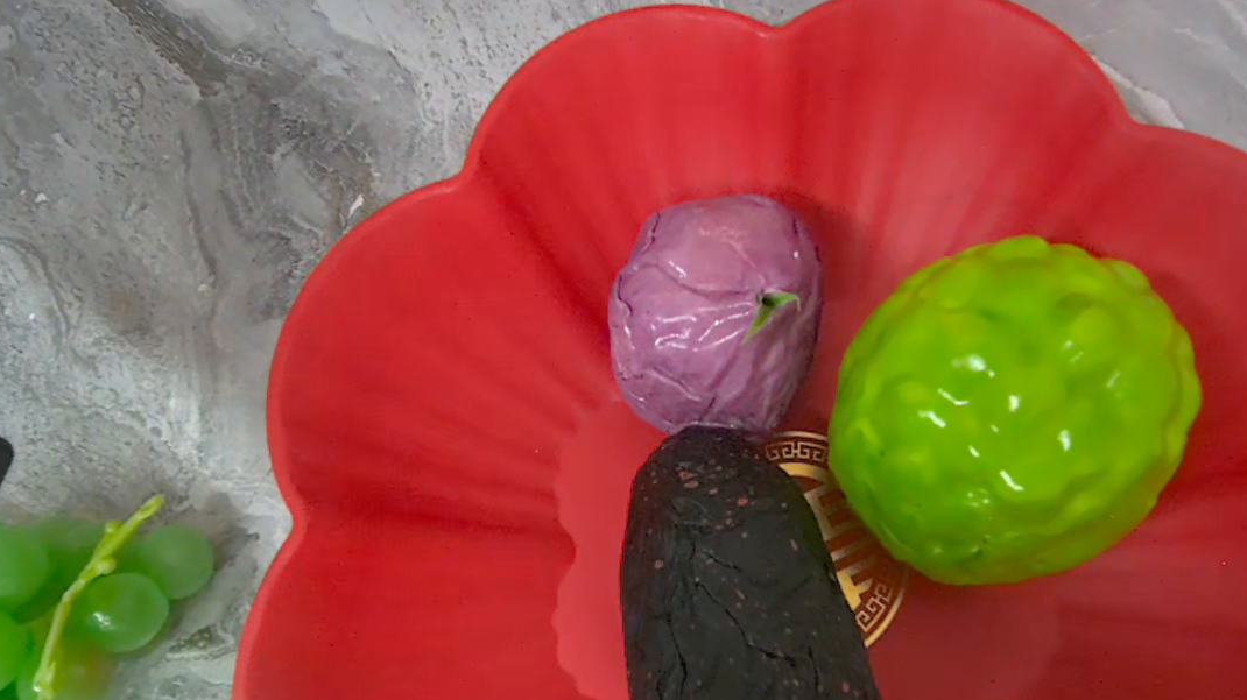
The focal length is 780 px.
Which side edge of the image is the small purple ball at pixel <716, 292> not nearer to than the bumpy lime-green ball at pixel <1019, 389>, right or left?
right
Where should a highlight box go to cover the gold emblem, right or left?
right
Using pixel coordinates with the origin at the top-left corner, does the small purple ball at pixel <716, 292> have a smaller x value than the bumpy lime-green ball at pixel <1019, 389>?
yes
